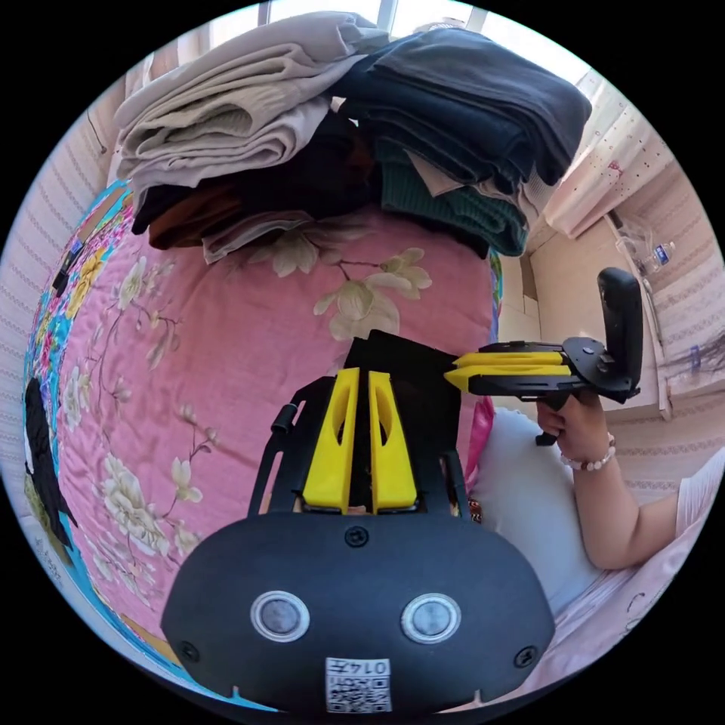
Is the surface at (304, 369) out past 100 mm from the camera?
yes
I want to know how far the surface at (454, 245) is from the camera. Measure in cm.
32.0 cm, roughly.
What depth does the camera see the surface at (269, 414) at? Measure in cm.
About 23.7 cm.
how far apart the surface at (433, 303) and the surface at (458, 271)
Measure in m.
About 0.086 m, straight-line.
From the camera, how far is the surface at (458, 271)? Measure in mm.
309 mm or so.
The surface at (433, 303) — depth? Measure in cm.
Close to 29.2 cm.
